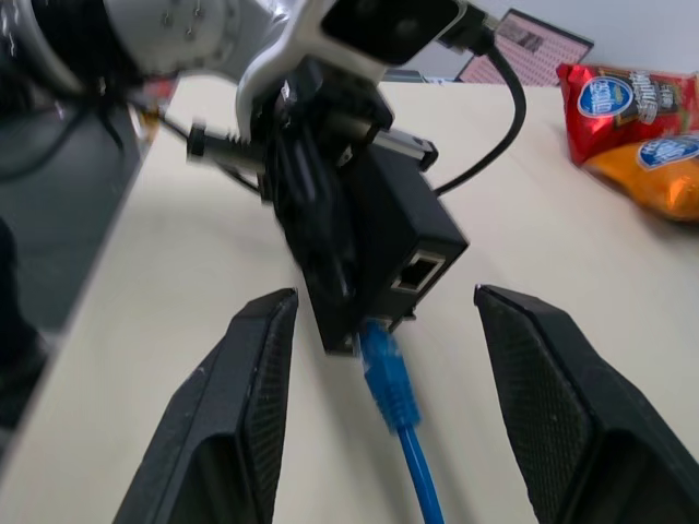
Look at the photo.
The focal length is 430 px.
Question: which one closer to camera, the spot at pixel (161,254) or the empty-looking port @ (417,272)?
Answer: The empty-looking port @ (417,272)

Question: Tell me if the spot at pixel (326,135) is farther away than the blue plug @ (382,366). Yes or no?
Answer: Yes

Question: Please report the distance between the lens and the spot at pixel (482,294).
Answer: 10.9 cm

